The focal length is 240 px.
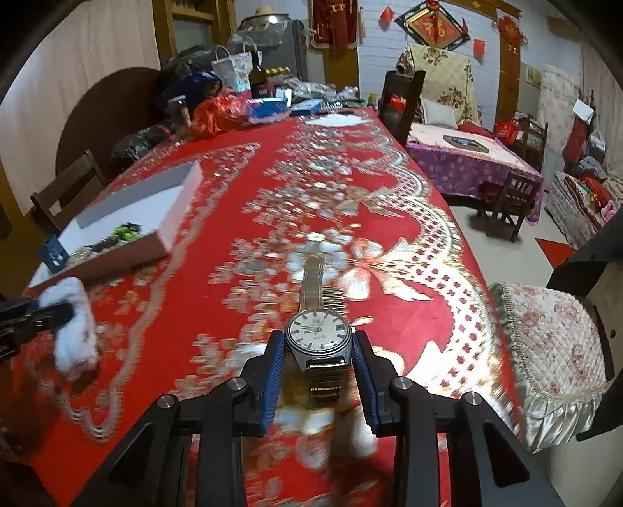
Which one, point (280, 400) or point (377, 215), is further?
point (377, 215)

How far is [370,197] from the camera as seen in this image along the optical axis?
25.8 cm

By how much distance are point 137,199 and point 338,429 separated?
1.556 ft

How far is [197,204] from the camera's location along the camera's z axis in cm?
29.3

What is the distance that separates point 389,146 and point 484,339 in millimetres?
390

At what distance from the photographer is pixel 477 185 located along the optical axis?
1363 millimetres

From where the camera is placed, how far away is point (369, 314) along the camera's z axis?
0.518 feet

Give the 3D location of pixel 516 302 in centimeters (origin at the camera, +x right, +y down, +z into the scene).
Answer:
(54.5, 6.8, 47.1)

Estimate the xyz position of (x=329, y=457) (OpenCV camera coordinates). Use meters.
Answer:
(0.009, 0.094, 0.099)

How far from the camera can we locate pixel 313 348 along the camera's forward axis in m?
0.107

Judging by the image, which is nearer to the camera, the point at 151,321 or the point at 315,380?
the point at 315,380

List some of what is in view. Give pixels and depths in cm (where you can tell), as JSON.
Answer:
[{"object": "bottle", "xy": [257, 78], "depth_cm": 71.2}, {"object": "silver wristwatch", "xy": [317, 332], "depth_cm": 11.6}, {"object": "cushioned chair", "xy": [545, 343]}]

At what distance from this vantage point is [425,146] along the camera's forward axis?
1307 millimetres

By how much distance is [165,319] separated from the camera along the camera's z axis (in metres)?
0.167

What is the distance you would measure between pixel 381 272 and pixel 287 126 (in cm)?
57.8

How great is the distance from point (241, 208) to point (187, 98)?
823 millimetres

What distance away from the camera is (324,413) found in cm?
11.7

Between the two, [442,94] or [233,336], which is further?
[442,94]
